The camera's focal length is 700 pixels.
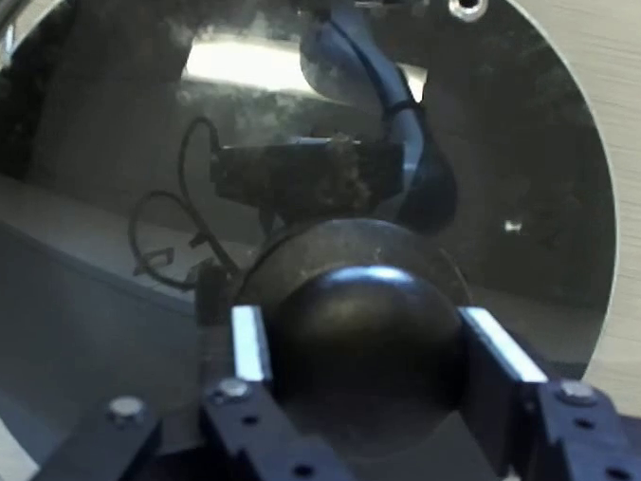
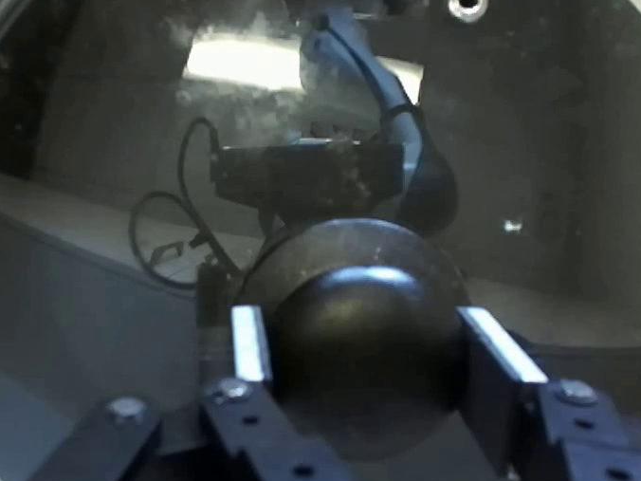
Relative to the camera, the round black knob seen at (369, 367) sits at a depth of 0.156 m.
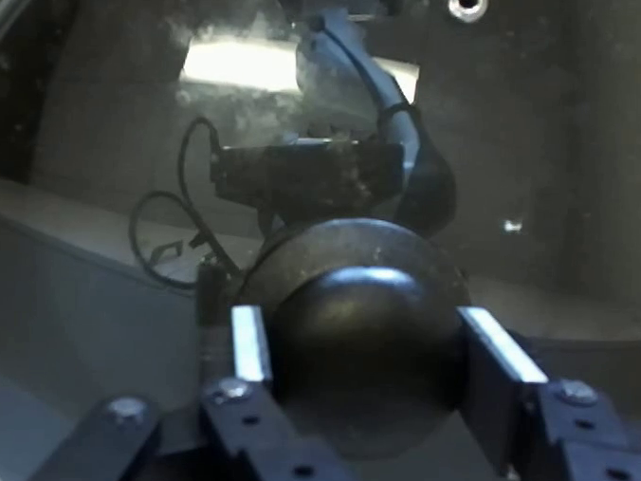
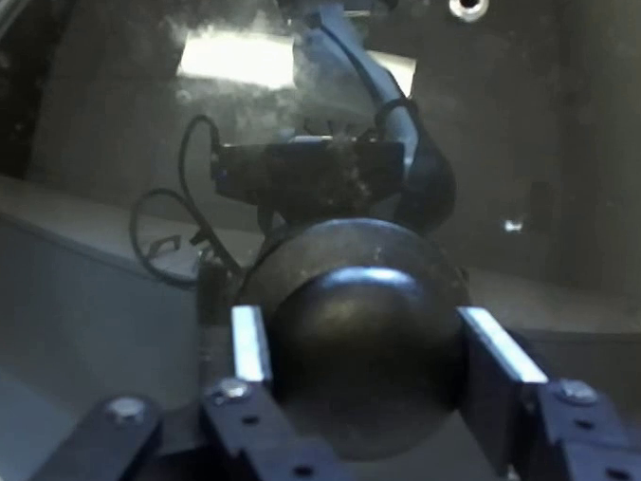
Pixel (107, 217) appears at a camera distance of 0.191 m.
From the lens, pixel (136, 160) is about 0.190 m away.
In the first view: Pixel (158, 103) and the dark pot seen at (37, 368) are 0.087 m apart.
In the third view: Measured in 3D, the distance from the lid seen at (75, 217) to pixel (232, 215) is 0.047 m.
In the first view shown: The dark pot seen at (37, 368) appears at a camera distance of 0.200 m.
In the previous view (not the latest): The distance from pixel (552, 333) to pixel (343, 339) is 0.089 m.
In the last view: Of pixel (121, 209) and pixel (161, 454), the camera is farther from pixel (121, 209).
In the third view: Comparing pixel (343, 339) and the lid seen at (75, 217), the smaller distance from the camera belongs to pixel (343, 339).
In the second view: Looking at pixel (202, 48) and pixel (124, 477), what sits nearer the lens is pixel (124, 477).
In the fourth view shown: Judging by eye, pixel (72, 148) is 0.189 m from the camera.
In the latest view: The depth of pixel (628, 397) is 0.214 m.
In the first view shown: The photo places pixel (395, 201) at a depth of 0.198 m.
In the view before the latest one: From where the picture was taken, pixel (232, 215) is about 0.200 m away.
